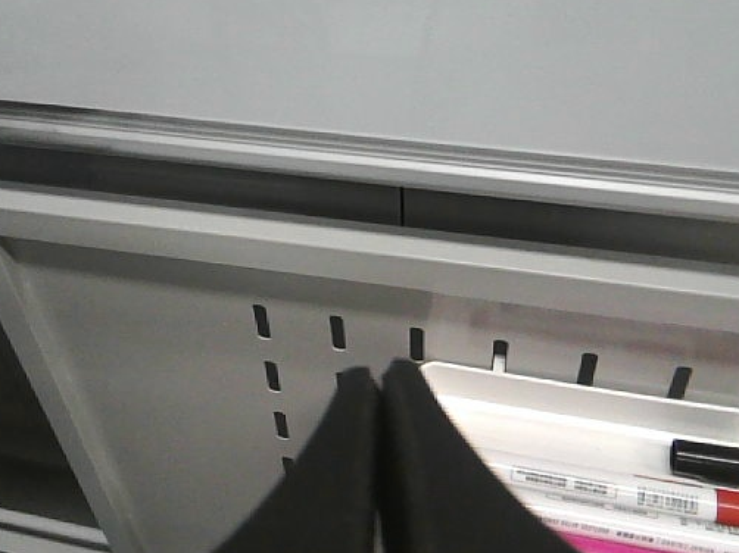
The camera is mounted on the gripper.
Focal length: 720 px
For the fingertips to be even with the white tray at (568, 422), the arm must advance 7.4 inches.
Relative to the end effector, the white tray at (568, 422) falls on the right.
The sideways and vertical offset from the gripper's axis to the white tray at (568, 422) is 3.5 inches to the right and 5.4 inches down.
